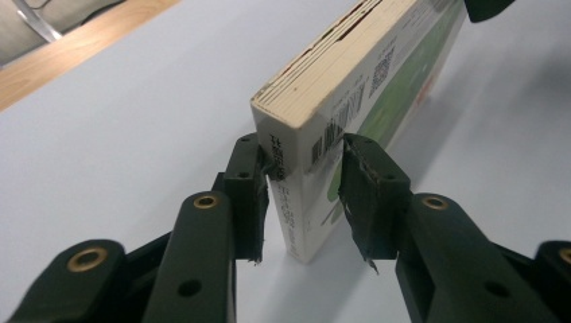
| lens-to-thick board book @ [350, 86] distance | 9.2cm |
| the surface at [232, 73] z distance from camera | 27.3cm |
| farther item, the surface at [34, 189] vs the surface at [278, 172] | the surface at [34, 189] |
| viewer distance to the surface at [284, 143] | 8.5cm |
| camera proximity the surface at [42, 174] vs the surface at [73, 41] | the surface at [42, 174] |
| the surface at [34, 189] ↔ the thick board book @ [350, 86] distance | 24.8cm |
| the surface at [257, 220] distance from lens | 8.0cm |
